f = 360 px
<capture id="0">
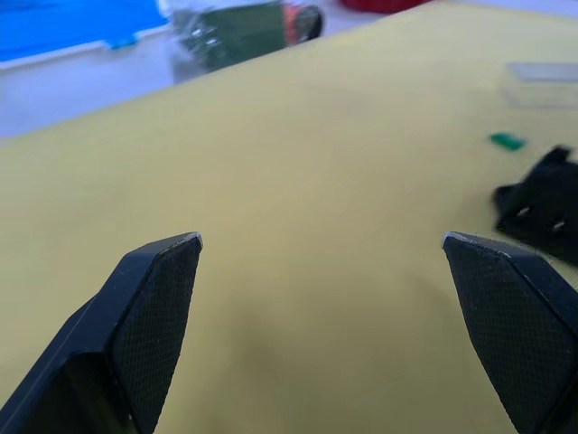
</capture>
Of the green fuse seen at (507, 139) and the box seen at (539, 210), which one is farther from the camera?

That would be the green fuse.

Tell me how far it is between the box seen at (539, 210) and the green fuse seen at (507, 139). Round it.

~10 cm

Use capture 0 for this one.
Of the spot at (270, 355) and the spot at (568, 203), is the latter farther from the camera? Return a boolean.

True

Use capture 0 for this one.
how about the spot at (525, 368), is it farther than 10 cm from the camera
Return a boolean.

False

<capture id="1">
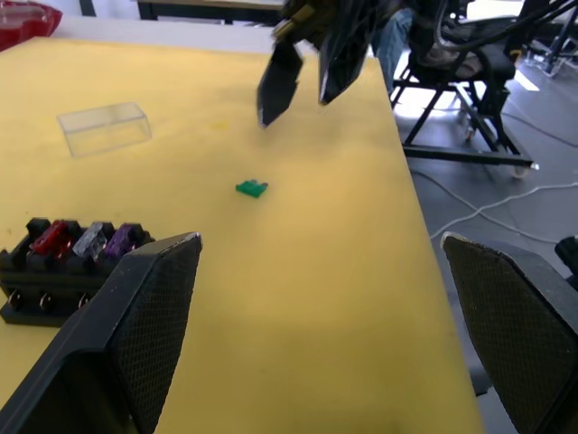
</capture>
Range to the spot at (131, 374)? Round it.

6 cm or so.

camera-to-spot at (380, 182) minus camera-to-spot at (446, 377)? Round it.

Roughly 12 cm farther from the camera.

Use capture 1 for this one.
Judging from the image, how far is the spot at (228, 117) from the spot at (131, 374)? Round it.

approx 32 cm

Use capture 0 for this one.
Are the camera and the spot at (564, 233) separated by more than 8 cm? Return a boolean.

True

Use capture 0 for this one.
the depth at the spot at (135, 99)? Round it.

Looks like 35 cm.

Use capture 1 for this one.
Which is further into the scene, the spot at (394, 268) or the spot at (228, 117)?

The spot at (228, 117) lies farther out.

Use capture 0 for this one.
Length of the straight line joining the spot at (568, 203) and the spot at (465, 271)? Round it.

Best guess: 11 cm.

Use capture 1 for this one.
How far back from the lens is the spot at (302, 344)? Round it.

Its depth is about 16 cm.

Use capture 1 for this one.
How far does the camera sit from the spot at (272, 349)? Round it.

Roughly 16 cm from the viewpoint.

